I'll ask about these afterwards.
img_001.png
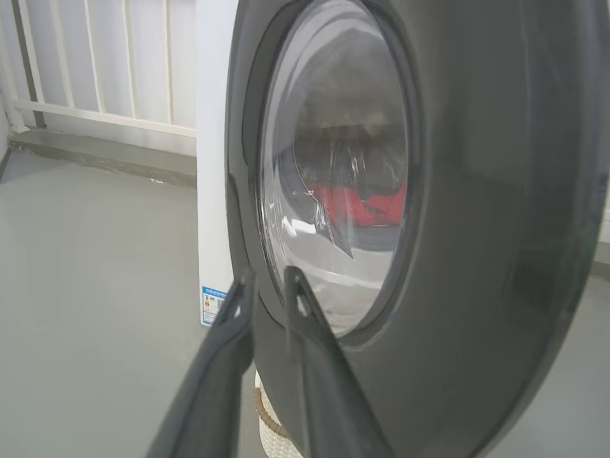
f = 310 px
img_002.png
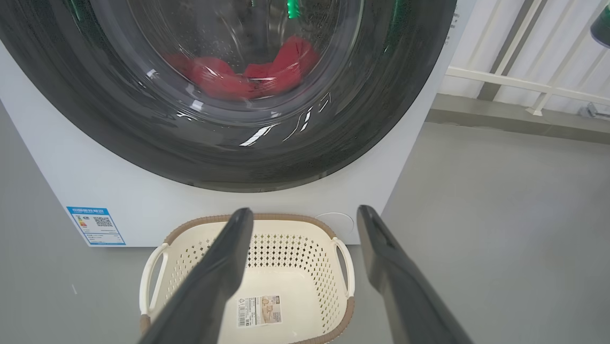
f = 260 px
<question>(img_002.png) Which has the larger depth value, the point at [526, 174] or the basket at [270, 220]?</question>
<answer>The point at [526, 174].</answer>
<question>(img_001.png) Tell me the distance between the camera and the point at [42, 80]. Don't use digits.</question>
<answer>One hundred forty-four centimetres.</answer>
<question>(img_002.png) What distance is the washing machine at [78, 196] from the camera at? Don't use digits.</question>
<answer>Forty-three centimetres.</answer>
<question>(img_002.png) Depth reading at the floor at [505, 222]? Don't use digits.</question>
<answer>Seventy-nine centimetres.</answer>
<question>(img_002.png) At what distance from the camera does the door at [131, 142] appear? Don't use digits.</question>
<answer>Thirty-five centimetres.</answer>
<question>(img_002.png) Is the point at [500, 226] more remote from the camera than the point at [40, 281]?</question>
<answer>Yes.</answer>
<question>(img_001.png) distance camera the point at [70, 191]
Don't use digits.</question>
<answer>One hundred twenty-five centimetres.</answer>
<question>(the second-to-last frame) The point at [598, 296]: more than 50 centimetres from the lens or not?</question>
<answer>Yes.</answer>
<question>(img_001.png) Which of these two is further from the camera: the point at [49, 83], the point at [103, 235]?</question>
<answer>The point at [49, 83].</answer>
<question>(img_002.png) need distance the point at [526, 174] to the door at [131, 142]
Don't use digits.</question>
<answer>One hundred thirty-five centimetres.</answer>
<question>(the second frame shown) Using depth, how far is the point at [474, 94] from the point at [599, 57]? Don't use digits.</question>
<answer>Sixty-three centimetres.</answer>
